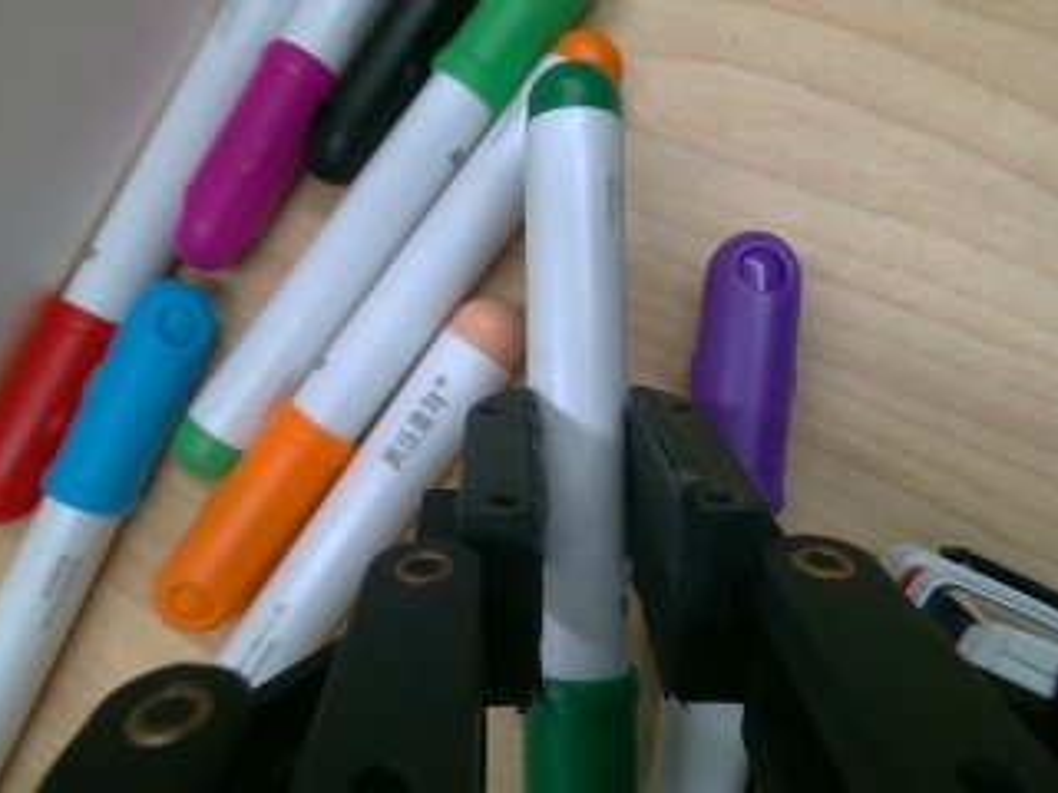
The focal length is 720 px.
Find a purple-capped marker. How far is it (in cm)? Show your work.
Pixel: (745, 351)
Opposite edges: (691, 365), (794, 373)
Apparent span = sqrt((794 - 691)^2 + (373 - 365)^2) = 103 px
Real span: about 1.7 cm
Depth = focal length * real span / apparent span = 720 * 1.7 / 103 = 11.9 cm
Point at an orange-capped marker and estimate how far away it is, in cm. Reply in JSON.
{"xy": [249, 517], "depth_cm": 12.8}
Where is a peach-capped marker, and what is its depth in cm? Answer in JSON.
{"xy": [398, 480], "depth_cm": 12.6}
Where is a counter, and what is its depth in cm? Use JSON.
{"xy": [1013, 216], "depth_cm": 12.6}
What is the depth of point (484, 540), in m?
0.07
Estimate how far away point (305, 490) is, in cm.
12.9
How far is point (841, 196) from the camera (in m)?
0.13
